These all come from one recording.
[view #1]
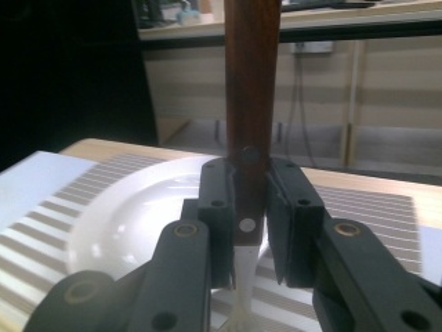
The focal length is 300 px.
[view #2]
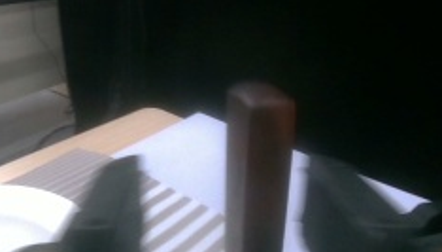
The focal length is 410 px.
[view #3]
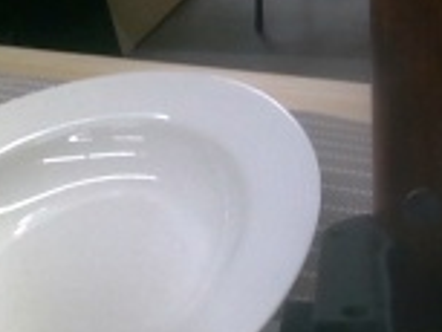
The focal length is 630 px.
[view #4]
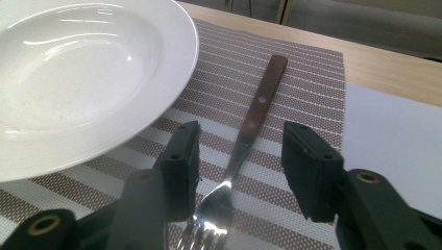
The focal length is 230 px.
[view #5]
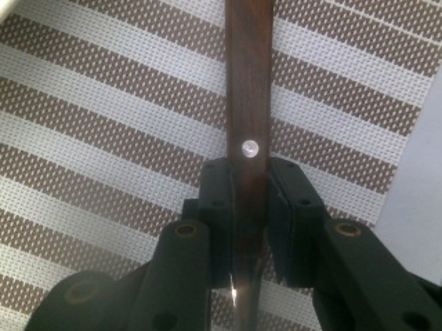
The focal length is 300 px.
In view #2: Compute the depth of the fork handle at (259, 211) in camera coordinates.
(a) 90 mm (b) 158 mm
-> (a) 90 mm
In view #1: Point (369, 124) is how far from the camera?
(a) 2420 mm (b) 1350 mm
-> (b) 1350 mm
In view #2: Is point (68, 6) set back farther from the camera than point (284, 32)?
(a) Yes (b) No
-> (a) Yes
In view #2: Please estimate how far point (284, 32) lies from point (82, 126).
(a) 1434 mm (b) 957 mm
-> (b) 957 mm
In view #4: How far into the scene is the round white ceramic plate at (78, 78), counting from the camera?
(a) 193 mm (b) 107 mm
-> (a) 193 mm
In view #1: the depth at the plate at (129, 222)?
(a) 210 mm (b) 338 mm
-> (b) 338 mm
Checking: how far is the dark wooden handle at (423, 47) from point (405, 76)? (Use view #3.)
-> 4 mm
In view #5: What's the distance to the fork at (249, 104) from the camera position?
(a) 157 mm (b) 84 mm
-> (b) 84 mm
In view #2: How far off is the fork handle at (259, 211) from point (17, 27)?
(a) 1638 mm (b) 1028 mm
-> (a) 1638 mm
